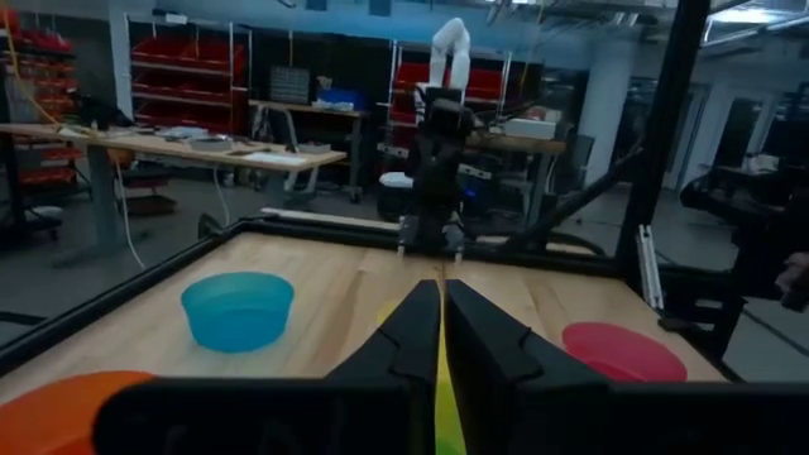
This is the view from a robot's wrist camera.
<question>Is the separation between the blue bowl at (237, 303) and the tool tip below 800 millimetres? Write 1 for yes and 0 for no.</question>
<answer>1</answer>
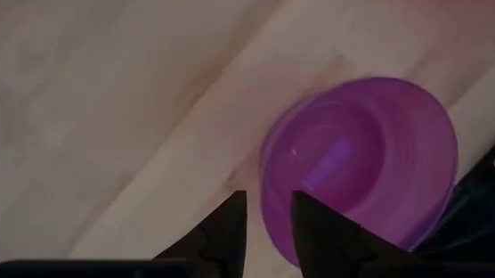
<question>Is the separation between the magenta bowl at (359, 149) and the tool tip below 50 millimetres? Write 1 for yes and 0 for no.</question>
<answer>0</answer>
